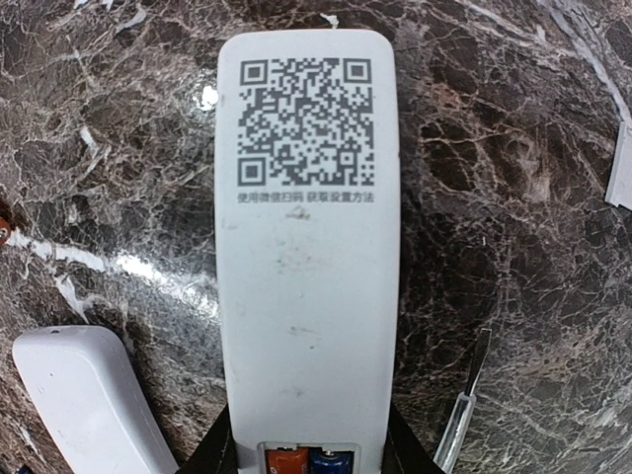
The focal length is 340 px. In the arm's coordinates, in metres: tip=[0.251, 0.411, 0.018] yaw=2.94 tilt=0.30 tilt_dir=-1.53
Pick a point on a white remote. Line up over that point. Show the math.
White remote: pixel (308, 145)
Spot straight below the gripper: (307, 409)
Gap right in the picture: about 0.002 m
Gap up in the picture: about 0.073 m
Picture right, in the arm's axes = (cos(yaw), sin(yaw)) = (cos(2.94), sin(2.94)) = (-0.980, 0.200)
Picture up, in the arm's axes = (-sin(yaw), cos(yaw)) = (-0.200, -0.980)
Move = gap right * picture right + gap up * picture up = 0.002 * (-0.980, 0.200) + 0.073 * (-0.200, -0.980) = (-0.017, -0.071) m
Target = tip + move = (0.251, 0.411) + (-0.017, -0.071) = (0.234, 0.340) m
Distance to move = sqrt((-0.017)^2 + (-0.071)^2) = 0.073 m
Lined up already (within 0.02 m)? 0.073 >= 0.02, so no
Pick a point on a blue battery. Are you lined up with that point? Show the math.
Blue battery: pixel (330, 461)
Spot straight below the gripper: (307, 409)
Gap right in the picture: about 0.007 m
Gap up in the picture: about 0.002 m
Picture right, in the arm's axes = (cos(yaw), sin(yaw)) = (cos(2.94), sin(2.94)) = (-0.980, 0.200)
Picture up, in the arm's axes = (-sin(yaw), cos(yaw)) = (-0.200, -0.980)
Move = gap right * picture right + gap up * picture up = 0.007 * (-0.980, 0.200) + 0.002 * (-0.200, -0.980) = (-0.007, -0.001) m
Target = tip + move = (0.251, 0.411) + (-0.007, -0.001) = (0.244, 0.410) m
Distance to move = sqrt((-0.007)^2 + (-0.001)^2) = 0.007 m
Lined up (within 0.02 m)? 0.007 < 0.02, so yes
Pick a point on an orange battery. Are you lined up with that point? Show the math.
Orange battery: pixel (281, 461)
Spot straight below the gripper: (307, 409)
Gap right in the picture: about -0.005 m
Gap up in the picture: about 0.002 m
Picture right, in the arm's axes = (cos(yaw), sin(yaw)) = (cos(2.94), sin(2.94)) = (-0.980, 0.200)
Picture up, in the arm's axes = (-sin(yaw), cos(yaw)) = (-0.200, -0.980)
Move = gap right * picture right + gap up * picture up = -0.005 * (-0.980, 0.200) + 0.002 * (-0.200, -0.980) = (0.004, -0.003) m
Target = tip + move = (0.251, 0.411) + (0.004, -0.003) = (0.255, 0.408) m
Distance to move = sqrt(0.004^2 + (-0.003)^2) = 0.005 m
Lined up (within 0.02 m)? 0.005 < 0.02, so yes
